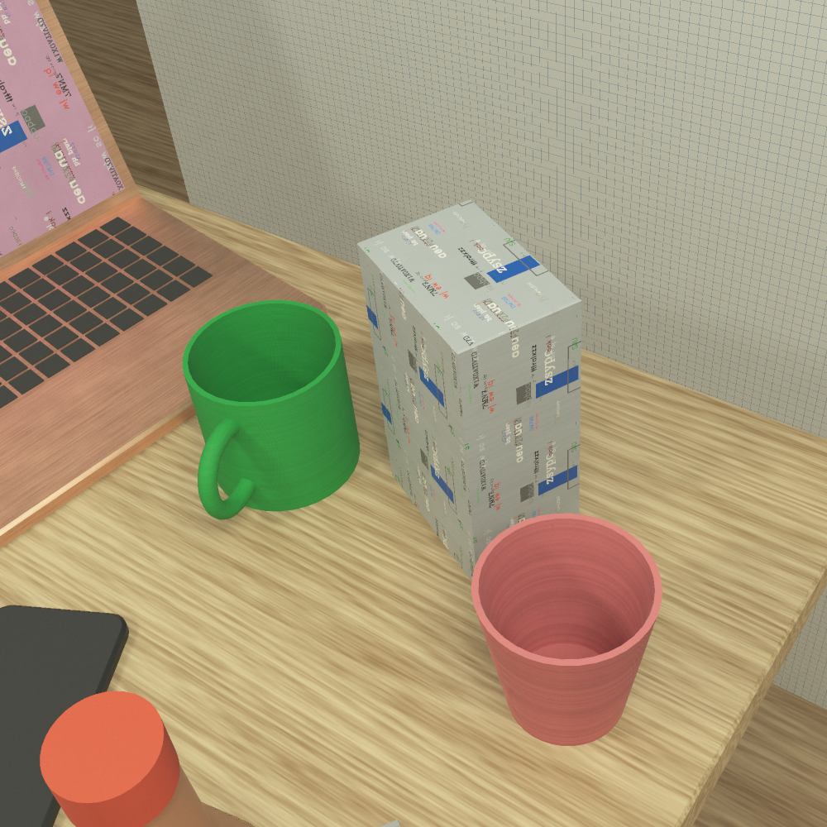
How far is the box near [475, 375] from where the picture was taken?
about 493 mm
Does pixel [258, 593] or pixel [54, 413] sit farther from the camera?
pixel [54, 413]
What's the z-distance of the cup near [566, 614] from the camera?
about 547 mm
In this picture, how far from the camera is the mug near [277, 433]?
about 600 mm
